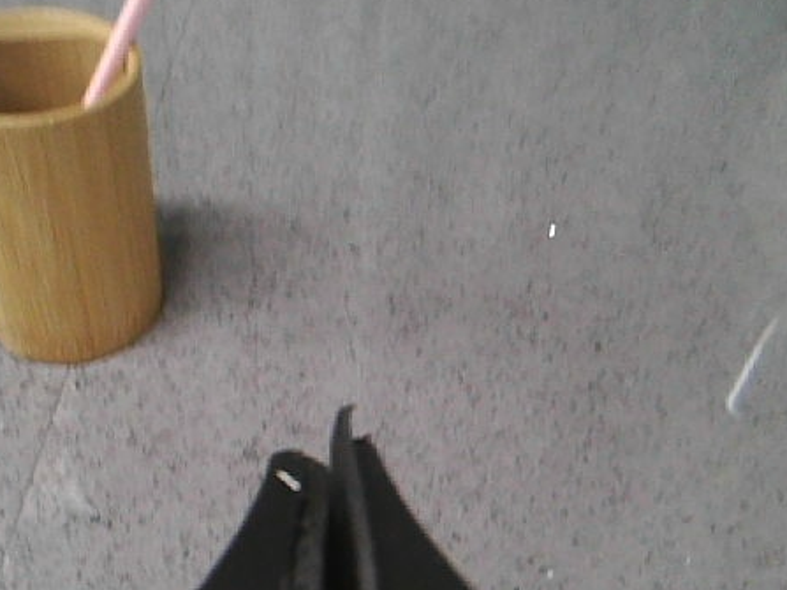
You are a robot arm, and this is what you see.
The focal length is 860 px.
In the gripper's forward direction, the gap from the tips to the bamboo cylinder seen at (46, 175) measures 202 millimetres.
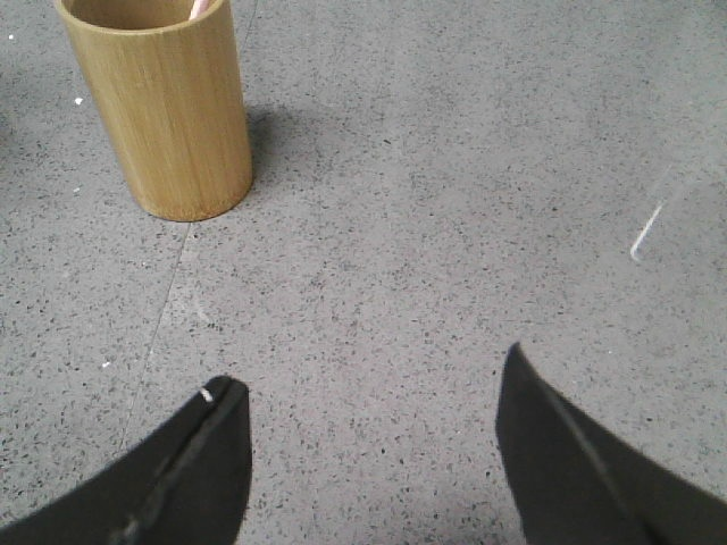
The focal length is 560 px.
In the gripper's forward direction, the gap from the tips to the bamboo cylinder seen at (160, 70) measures 184 millimetres.
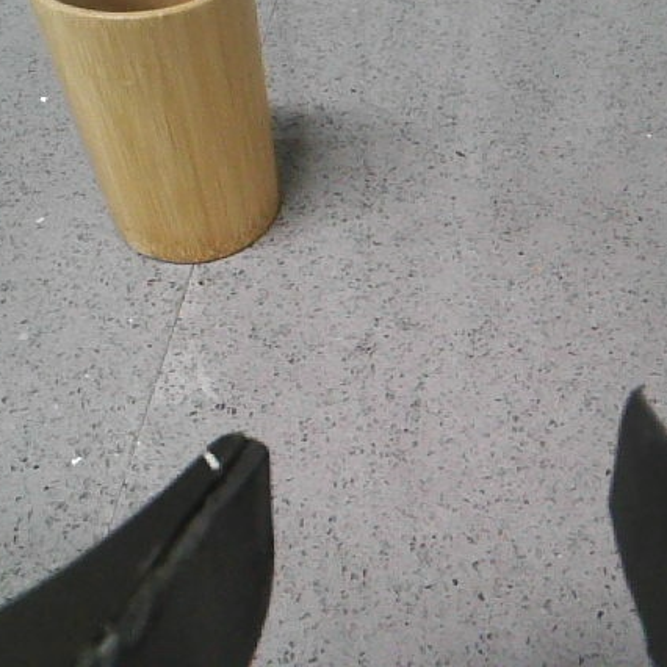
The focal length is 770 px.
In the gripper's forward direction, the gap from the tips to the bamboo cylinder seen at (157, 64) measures 187 millimetres.
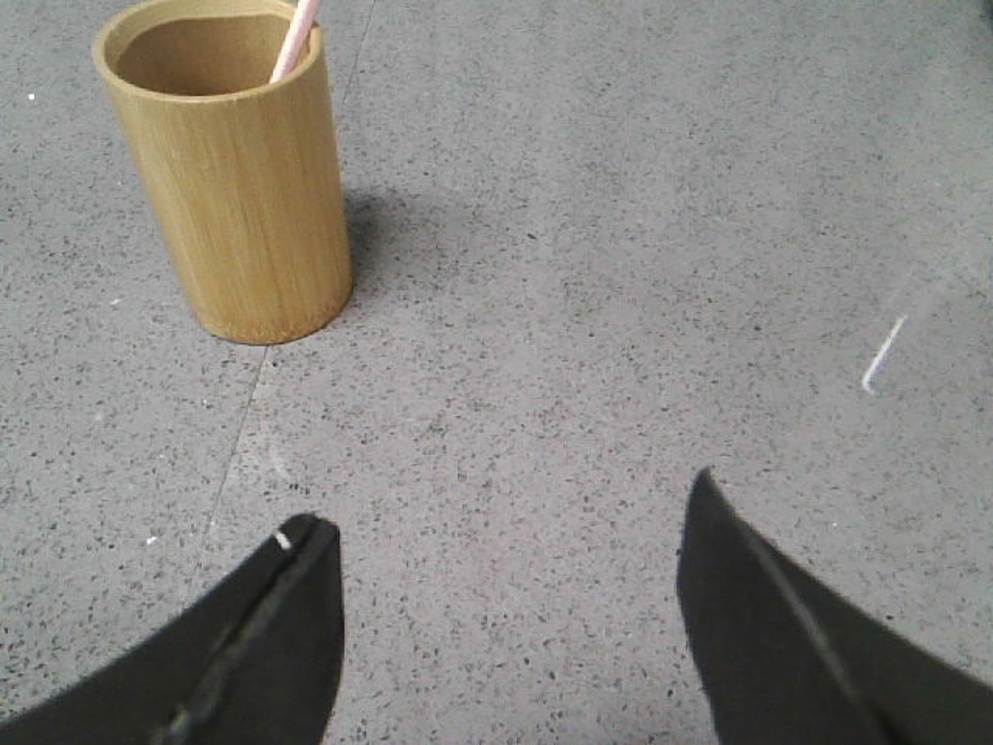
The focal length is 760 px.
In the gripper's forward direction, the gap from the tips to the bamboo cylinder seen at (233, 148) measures 187 millimetres.
